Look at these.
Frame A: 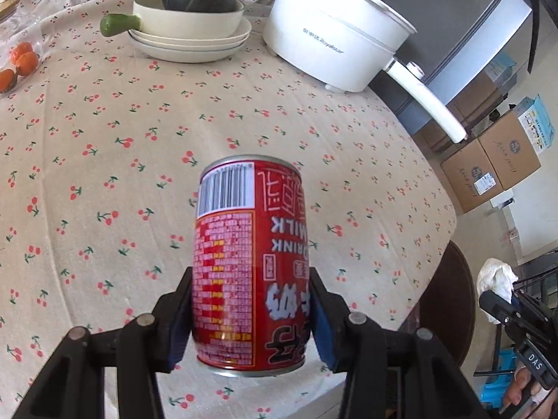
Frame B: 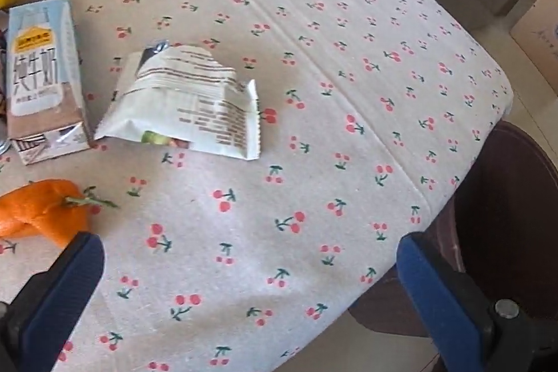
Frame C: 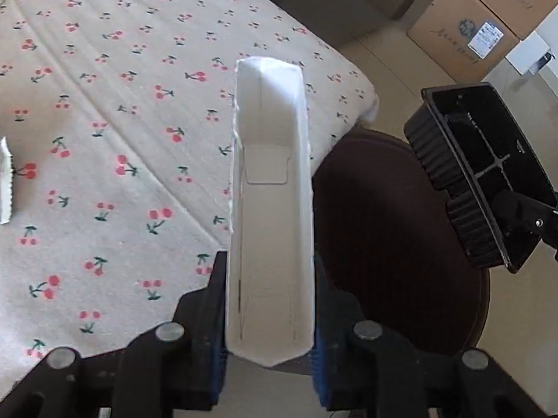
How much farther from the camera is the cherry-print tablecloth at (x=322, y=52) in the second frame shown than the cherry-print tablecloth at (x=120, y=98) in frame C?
41mm

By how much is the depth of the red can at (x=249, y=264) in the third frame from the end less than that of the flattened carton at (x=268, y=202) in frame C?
21mm

